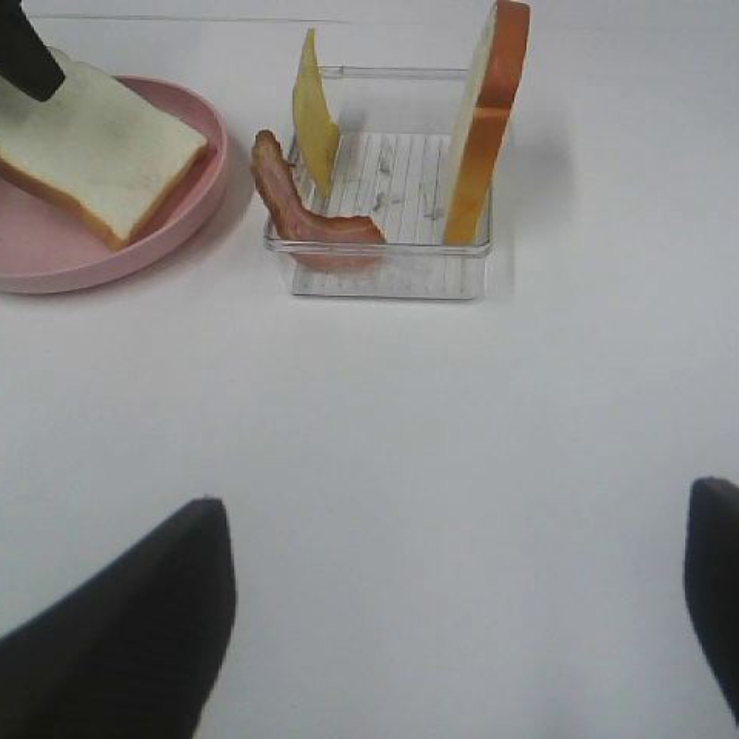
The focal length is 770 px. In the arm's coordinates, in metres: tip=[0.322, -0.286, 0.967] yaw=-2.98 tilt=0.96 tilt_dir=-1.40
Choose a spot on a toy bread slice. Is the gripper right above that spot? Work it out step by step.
Toy bread slice: pixel (97, 153)
Where the gripper would land: below the image
Offset right in the image ~ -0.213 m
Offset up in the image ~ 0.330 m
Image right, in the arm's axes = (cos(yaw), sin(yaw)) = (cos(-2.98), sin(-2.98)) = (-0.987, -0.161)
Image up, in the arm's axes = (-sin(yaw), cos(yaw)) = (0.161, -0.987)
Move = offset right * image right + offset up * image up = -0.213 * (-0.987, -0.161) + 0.330 * (0.161, -0.987) = (0.263, -0.291) m
Target = tip + move = (0.322, -0.286) + (0.263, -0.291) = (0.585, -0.577) m
Length of the move = sqrt(0.263**2 + (-0.291)**2) = 0.392 m
Lined up (within 0.02 m)? 0.392 >= 0.02, so no
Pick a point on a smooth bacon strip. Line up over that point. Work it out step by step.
Smooth bacon strip: pixel (296, 222)
Where the gripper would land: below the image
Offset right in the image ~ -0.084 m
Offset up in the image ~ 0.270 m
Image right, in the arm's axes = (cos(yaw), sin(yaw)) = (cos(-2.98), sin(-2.98)) = (-0.987, -0.161)
Image up, in the arm's axes = (-sin(yaw), cos(yaw)) = (0.161, -0.987)
Move = offset right * image right + offset up * image up = -0.084 * (-0.987, -0.161) + 0.270 * (0.161, -0.987) = (0.126, -0.253) m
Target = tip + move = (0.322, -0.286) + (0.126, -0.253) = (0.448, -0.539) m
Length of the move = sqrt(0.126**2 + (-0.253)**2) = 0.283 m
Lined up to begin with (within 0.02 m)? 0.283 >= 0.02, so no
